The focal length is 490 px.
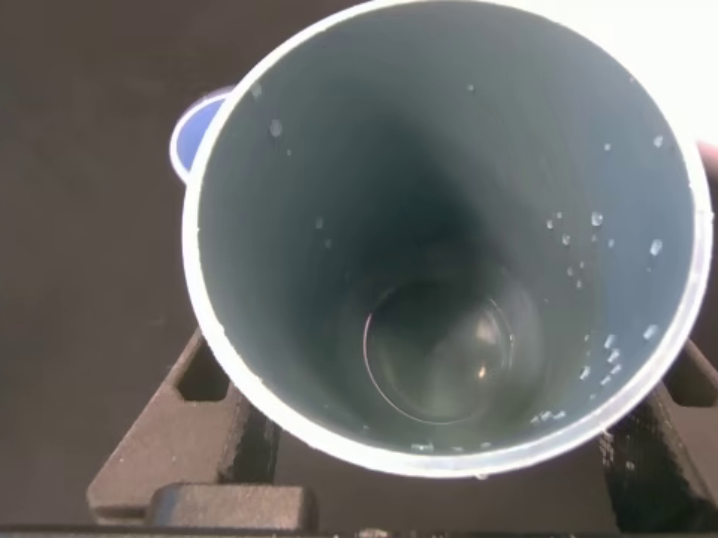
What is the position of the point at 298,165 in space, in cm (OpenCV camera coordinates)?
(-1.3, -2.3, 11.1)

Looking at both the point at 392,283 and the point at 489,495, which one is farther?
the point at 489,495

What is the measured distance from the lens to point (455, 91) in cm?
10.9

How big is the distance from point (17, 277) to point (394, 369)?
12.37 inches

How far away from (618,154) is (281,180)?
0.070m

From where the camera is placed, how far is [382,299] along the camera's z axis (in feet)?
0.571

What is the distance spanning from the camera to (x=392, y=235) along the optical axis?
0.156 m

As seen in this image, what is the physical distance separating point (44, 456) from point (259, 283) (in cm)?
27.9

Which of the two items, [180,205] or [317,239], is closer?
[317,239]

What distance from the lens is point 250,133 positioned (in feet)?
0.313

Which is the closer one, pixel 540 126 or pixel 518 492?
pixel 540 126

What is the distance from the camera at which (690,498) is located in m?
0.073

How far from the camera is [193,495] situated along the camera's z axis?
0.073 meters

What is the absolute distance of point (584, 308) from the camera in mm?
118

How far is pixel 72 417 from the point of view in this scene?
31.1cm

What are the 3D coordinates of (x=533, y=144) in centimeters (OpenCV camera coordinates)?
(4.1, -2.9, 11.1)

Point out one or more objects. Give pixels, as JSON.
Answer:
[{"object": "little clear water", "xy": [452, 347]}]

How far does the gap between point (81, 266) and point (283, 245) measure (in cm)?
29.9
